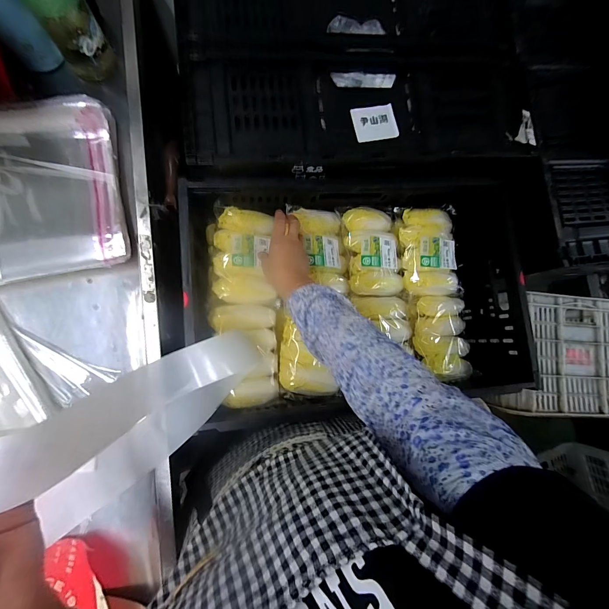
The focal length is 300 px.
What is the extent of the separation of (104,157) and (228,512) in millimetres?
493

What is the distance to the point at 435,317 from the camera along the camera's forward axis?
587 millimetres

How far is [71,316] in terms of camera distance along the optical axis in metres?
0.439

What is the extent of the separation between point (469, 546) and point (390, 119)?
581 millimetres

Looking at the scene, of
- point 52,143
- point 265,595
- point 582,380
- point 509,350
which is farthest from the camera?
point 582,380

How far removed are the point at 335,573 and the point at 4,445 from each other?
281mm

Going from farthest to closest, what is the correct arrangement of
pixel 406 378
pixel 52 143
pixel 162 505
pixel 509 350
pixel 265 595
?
pixel 509 350
pixel 52 143
pixel 162 505
pixel 406 378
pixel 265 595

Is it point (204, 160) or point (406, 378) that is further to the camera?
point (204, 160)

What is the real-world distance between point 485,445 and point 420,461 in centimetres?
5.2

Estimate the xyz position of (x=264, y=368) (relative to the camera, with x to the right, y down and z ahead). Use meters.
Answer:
(-0.071, 0.113, 0.535)

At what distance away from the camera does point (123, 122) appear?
0.466 m

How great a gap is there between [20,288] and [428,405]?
0.556 meters

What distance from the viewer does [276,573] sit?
0.194m

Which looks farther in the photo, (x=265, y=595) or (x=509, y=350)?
(x=509, y=350)

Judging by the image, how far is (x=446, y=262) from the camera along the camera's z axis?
60.4 cm

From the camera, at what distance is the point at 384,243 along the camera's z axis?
0.598 m

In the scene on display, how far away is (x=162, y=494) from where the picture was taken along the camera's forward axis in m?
0.414

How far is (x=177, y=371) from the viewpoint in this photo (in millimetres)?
436

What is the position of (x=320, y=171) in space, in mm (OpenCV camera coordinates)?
(28, -225, 512)

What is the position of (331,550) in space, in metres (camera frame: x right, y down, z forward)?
(0.017, 0.149, 0.183)

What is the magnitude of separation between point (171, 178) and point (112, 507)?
50.2 centimetres

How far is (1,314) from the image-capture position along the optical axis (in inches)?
16.94

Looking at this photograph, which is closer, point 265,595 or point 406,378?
point 265,595
